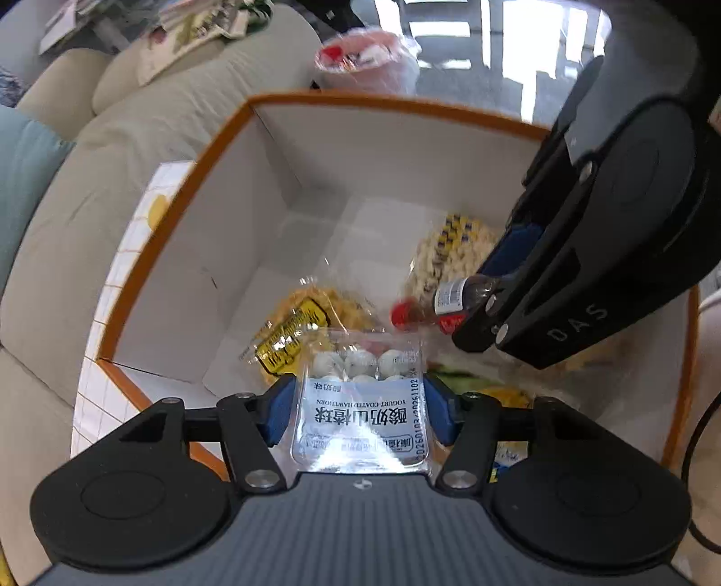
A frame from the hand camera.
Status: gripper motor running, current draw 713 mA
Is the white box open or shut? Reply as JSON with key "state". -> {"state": "open"}
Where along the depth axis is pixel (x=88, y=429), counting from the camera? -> 273 mm
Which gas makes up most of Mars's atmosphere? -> Carbon dioxide makes up most of the atmosphere of Mars.
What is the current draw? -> The current draw is 713 mA.
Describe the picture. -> A black gripper holds a clear packet of pale round balls over an orange-rimmed white box containing other packaged items, with a beige sofa behind.
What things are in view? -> Gripper, white box, snack packets, red-capped bottle, sofa, blue cushion, lined bin.
